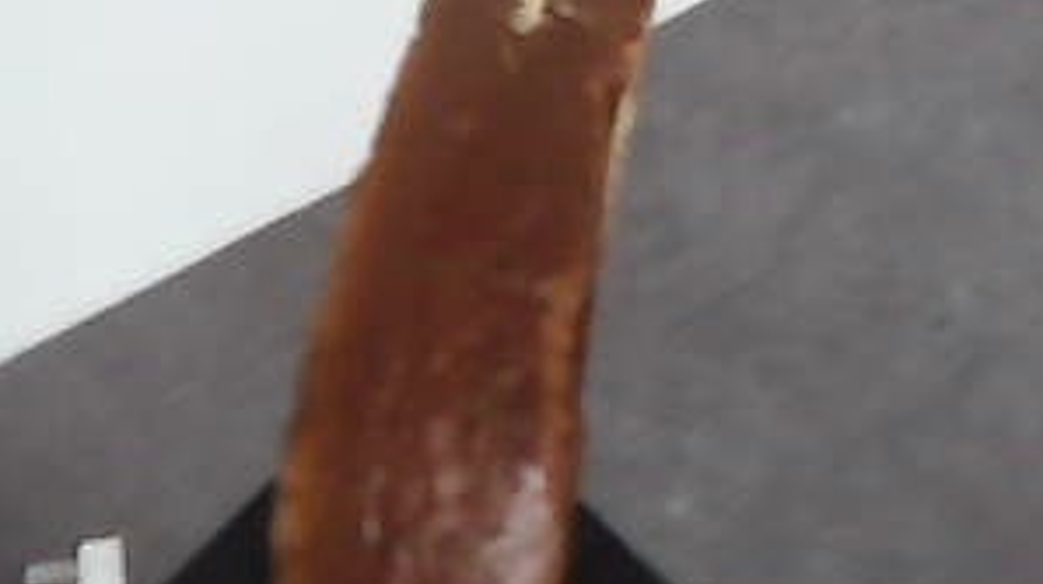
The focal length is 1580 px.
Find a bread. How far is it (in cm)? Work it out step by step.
Position in the image: (428, 487)
Endpoints: (290, 424), (574, 467)
Apparent size = √((574 - 290)² + (467 - 424)²) = 287 px
True size ≈ 1.6 cm
Depth = focal length · true size / apparent size = 1580 · 1.6 / 287 = 8.8 cm
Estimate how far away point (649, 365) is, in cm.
77.4
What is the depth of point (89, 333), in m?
0.79
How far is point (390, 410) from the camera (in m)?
0.09
